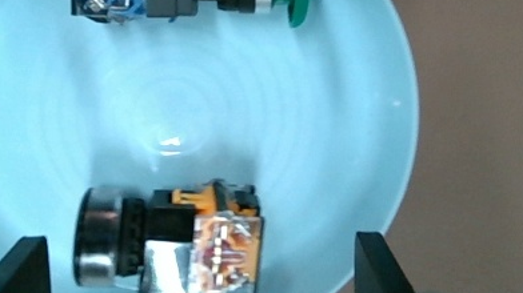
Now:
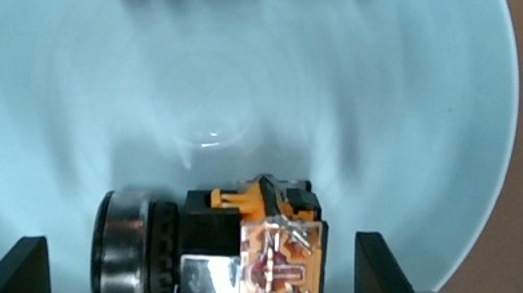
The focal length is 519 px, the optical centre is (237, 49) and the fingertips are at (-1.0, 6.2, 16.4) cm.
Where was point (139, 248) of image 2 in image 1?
[113, 234]
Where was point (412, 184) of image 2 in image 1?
[338, 188]
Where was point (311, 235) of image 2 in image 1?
[252, 227]
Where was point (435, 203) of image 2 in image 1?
[356, 204]
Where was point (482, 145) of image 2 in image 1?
[392, 159]
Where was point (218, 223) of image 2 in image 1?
[177, 216]
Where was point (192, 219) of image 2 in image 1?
[157, 212]
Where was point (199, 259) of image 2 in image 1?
[161, 244]
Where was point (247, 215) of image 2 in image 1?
[201, 210]
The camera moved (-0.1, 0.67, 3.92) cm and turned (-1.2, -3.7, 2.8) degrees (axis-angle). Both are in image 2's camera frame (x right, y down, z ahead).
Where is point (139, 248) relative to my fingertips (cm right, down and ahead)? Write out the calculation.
Match in image 1: (113, 234)
Lens distortion: small
Corrected for the turn = (113, 234) rotated by (1.2, 3.7, -2.8) degrees = (157, 224)
Parallax in y = 224 - 248 = -24 px
Pixels from centre = 224 - 49 = 175 px
Depth = (focal length * move down - pixels from centre * move ahead) / parallax = (519 * 0.67 - 175 * 3.92) / (-24) = (347.73 - 686) / (-24) = -338.27 / (-24) = 14.1 cm
Right of the camera = (x - centre x) * depth / focal length = (139 - 237) * 14.1 / 519 = -2.7 cm
Down from the camera = (y - centre y) * depth / focal length = (248 - 49) * 14.1 / 519 = 5.4 cm
Offset = (right, down, depth) - fingertips = (-2.7, 5.4, 14.1) - (-1.0, 6.2, 16.4) = (-1.7, -0.8, -2.3) cm
Would closing now pinch that exact spot? maybe
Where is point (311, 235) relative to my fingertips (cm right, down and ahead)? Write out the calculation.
Match in image 1: (252, 227)
Lens distortion: small
Corrected for the turn = (252, 227) rotated by (1.2, 3.7, -2.8) degrees = (294, 214)
Parallax in y = 214 - 235 = -21 px
Pixels from centre = 214 - 49 = 165 px
Depth = (focal length * move down - pixels from centre * move ahead) / parallax = (519 * 0.67 - 165 * 3.92) / (-21) = (347.73 - 646.8) / (-21) = -299.07 / (-21) = 14.2 cm
Right of the camera = (x - centre x) * depth / focal length = (311 - 237) * 14.2 / 519 = 2.0 cm
Down from the camera = (y - centre y) * depth / focal length = (235 - 49) * 14.2 / 519 = 5.1 cm
Offset = (right, down, depth) - fingertips = (2.0, 5.1, 14.2) - (-1.0, 6.2, 16.4) = (3.0, -1.1, -2.2) cm
Would closing now pinch that exact spot? maybe
